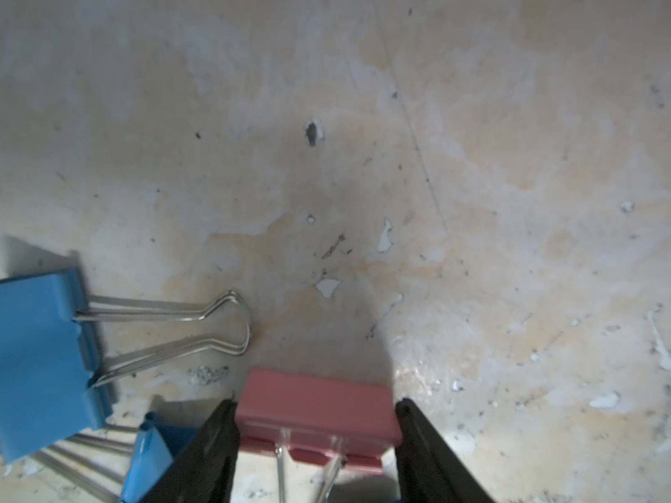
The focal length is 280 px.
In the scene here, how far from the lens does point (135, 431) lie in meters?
0.101

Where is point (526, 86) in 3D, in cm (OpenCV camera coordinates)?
(5.9, -4.8, 9.0)

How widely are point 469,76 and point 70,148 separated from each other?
0.416ft

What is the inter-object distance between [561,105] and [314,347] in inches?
4.28

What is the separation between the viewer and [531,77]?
0.090 m

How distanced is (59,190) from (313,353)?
3.86 inches

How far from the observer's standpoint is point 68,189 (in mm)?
87

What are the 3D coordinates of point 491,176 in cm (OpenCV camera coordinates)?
(5.0, -2.3, 9.4)

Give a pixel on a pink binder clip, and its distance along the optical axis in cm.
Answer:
[314,413], 8.2 cm

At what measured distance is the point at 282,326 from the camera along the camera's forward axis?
0.098 m

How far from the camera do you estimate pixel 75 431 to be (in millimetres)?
88

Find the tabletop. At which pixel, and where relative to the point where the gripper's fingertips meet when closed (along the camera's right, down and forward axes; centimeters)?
(498, 175), offset (5.7, -7.4, -0.1)

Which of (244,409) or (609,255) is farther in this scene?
(609,255)

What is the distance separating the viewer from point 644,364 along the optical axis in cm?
10.8

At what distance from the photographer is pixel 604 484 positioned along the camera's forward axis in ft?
0.377

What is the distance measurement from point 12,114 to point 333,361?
0.420 feet

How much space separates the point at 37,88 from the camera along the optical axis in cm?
8.2
